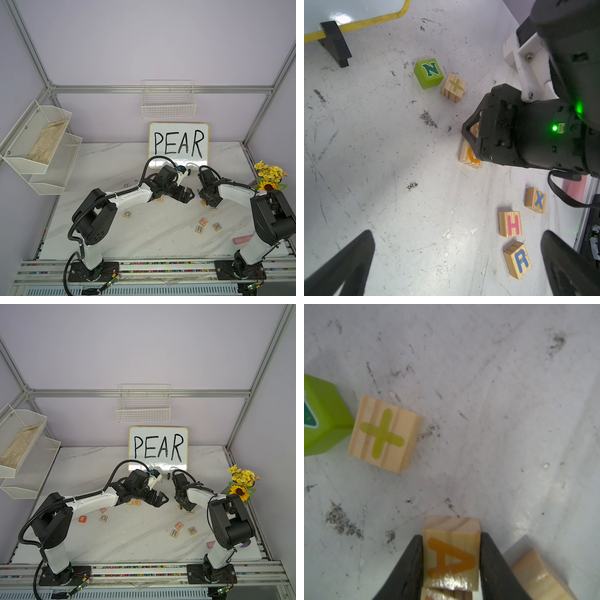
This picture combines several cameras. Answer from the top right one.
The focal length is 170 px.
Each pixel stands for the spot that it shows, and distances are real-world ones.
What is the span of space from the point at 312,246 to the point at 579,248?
399mm

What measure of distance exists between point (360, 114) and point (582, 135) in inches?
8.27

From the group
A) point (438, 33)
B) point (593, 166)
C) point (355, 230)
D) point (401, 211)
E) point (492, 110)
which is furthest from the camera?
point (438, 33)

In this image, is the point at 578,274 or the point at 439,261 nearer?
the point at 578,274

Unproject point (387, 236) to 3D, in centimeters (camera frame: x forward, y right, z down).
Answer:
(17.8, -6.6, 8.6)

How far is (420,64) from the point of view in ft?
0.72

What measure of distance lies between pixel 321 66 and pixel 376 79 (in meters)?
0.06

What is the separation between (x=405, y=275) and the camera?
0.18 m

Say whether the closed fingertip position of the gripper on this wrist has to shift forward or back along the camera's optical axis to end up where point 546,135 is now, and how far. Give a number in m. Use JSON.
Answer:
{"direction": "forward", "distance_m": 0.027}

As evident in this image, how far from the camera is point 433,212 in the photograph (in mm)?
203

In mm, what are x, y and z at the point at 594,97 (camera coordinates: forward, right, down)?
(68, 61, -20)

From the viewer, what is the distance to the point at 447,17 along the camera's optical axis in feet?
0.95

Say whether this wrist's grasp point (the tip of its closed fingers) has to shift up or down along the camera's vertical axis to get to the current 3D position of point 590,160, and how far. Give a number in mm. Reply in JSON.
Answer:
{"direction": "up", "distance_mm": 42}

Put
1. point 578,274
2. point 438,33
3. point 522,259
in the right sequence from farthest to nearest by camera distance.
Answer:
point 438,33 > point 522,259 > point 578,274

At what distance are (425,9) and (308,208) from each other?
0.984ft

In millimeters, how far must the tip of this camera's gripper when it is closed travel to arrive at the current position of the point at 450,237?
121

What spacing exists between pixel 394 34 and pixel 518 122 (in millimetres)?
210

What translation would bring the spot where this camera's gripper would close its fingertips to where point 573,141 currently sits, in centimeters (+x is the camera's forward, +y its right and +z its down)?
(1.2, 7.7, -5.4)

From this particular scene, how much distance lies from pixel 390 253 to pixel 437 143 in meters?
0.13

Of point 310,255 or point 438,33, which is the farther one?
point 438,33

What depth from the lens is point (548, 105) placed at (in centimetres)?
13.0

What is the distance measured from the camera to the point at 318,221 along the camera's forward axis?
6.22 inches

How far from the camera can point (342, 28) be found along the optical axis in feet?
0.58

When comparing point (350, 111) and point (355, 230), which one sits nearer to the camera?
point (355, 230)

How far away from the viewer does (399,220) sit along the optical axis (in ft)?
0.61

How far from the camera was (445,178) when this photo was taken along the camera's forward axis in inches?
8.66

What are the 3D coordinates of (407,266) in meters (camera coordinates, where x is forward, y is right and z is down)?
(0.179, -0.046, 0.117)
